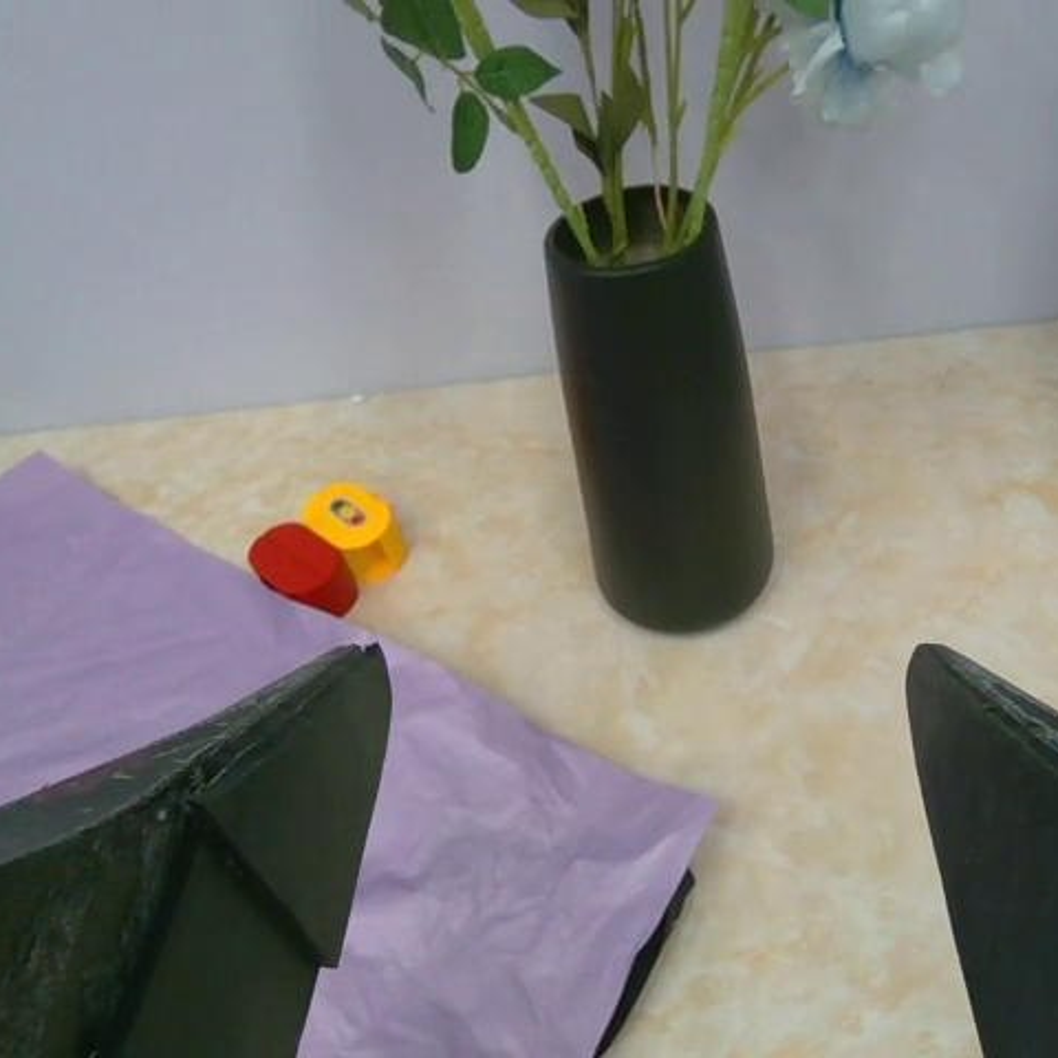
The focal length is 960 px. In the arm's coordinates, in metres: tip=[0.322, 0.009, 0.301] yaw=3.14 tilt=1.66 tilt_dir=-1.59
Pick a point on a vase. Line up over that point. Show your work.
Vase: pixel (649, 336)
Going straight down, the gripper lands: below the image
Offset right in the image ≈ -0.012 m
Offset up in the image ≈ 0.234 m
Image right, in the arm's axes = (cos(yaw), sin(yaw)) = (cos(3.14), sin(3.14)) = (-1.000, 0.002)
Image up, in the arm's axes = (-sin(yaw), cos(yaw)) = (-0.002, -1.000)
Move = offset right × image right + offset up × image up = -0.012 × (-1.000, 0.002) + 0.234 × (-0.002, -1.000) = (0.012, -0.234) m
Goal = tip + move = (0.322, 0.009) + (0.012, -0.234) = (0.334, -0.225) m
Length of the move = √(0.012² + (-0.234)²) = 0.234 m
Lined up to begin with (within 0.02 m)? 0.234 ≥ 0.02, so no
